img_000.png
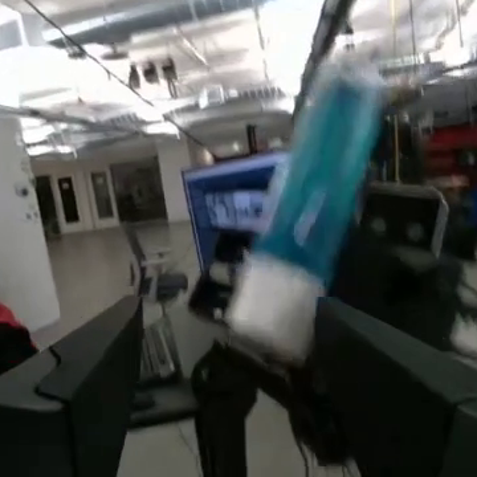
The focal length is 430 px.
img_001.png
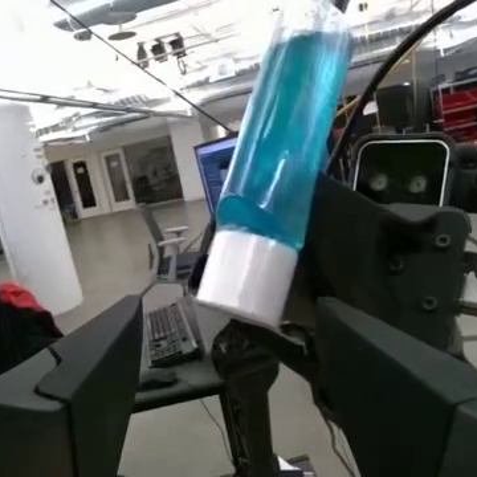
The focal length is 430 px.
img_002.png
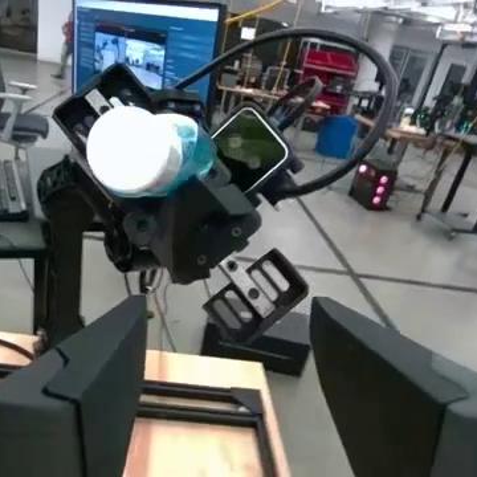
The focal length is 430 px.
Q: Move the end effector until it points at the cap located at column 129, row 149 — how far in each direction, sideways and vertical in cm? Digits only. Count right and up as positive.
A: (-3.5, 2.8)
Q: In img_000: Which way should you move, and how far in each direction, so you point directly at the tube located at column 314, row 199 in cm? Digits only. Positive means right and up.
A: (2.4, 2.5)
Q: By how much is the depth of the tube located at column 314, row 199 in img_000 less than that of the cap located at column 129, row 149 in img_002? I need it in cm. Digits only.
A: 6.0
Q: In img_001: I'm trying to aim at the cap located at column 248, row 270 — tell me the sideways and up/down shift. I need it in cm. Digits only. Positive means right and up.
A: (0.4, 1.2)
